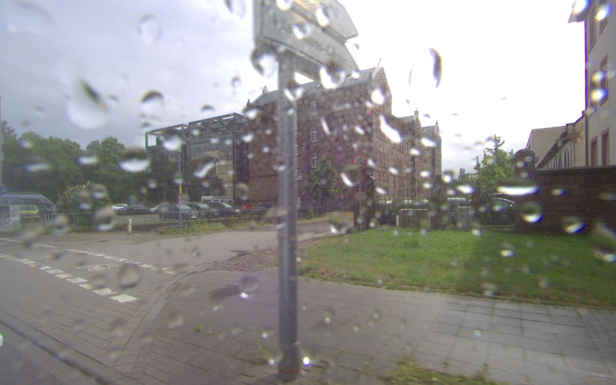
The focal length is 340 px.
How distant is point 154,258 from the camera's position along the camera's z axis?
9.21 meters

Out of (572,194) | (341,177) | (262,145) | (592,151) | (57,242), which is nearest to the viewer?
(572,194)

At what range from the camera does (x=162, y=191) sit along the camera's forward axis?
233 ft

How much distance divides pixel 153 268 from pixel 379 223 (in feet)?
33.1

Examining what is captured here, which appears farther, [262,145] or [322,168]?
[262,145]

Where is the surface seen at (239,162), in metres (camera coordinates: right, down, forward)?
(-12.26, -5.10, 60.13)

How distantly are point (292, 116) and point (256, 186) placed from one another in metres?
55.3

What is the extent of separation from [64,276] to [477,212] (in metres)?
13.4

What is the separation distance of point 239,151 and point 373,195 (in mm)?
48380

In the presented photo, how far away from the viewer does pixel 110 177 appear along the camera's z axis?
6187 cm

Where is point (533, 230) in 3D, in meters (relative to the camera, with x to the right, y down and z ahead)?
(7.86, 1.27, 11.85)

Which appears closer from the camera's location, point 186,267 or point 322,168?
point 186,267

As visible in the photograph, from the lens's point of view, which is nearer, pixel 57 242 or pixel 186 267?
pixel 186 267

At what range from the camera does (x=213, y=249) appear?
11.0m

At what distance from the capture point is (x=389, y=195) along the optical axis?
5285cm

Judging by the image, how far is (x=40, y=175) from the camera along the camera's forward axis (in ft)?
181

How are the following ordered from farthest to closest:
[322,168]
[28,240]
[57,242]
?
[322,168], [28,240], [57,242]

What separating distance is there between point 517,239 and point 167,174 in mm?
69971

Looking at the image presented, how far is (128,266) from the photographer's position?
802 centimetres

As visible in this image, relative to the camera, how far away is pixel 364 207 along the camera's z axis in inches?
589

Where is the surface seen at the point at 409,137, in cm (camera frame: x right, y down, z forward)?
(1995, -1045, 6718)

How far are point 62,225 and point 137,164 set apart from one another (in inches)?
2037

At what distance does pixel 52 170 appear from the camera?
200 feet
